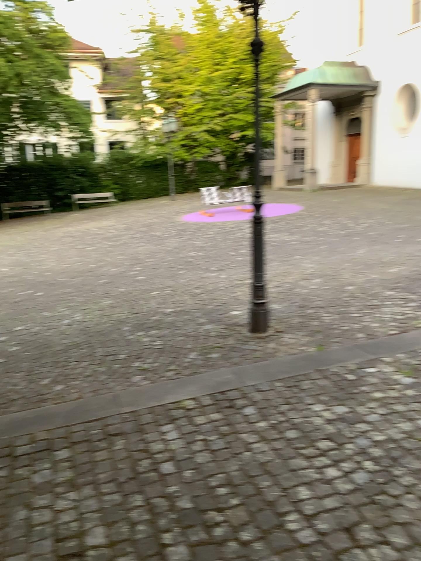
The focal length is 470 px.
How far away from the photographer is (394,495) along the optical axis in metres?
2.10

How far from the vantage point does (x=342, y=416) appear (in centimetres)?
277

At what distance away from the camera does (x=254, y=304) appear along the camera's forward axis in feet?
14.9

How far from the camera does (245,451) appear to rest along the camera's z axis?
8.20 feet

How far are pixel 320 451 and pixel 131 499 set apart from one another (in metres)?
0.99

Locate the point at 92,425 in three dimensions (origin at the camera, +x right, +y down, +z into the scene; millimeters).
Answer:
(-734, 901, 2877)

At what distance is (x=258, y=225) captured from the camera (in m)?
4.37

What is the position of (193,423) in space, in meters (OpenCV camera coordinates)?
(-0.11, 0.87, 2.82)

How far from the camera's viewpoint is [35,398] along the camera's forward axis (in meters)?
3.62

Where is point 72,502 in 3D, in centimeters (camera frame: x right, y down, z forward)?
(-66, 106, 221)

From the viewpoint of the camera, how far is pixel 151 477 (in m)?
2.35

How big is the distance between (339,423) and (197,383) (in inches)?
43.9

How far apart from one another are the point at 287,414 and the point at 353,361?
3.09ft

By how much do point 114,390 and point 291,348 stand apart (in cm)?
152

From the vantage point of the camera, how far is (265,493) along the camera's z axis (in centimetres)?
217

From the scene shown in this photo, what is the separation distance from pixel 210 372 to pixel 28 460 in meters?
1.50

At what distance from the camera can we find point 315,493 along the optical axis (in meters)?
2.14

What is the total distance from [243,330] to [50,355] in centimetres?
187
